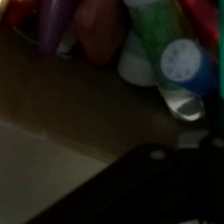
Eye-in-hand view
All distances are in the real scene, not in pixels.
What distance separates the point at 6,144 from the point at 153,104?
~7.3 cm
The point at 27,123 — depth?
~14.5 cm
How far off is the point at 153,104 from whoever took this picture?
~21.1 cm
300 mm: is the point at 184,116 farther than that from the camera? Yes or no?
No
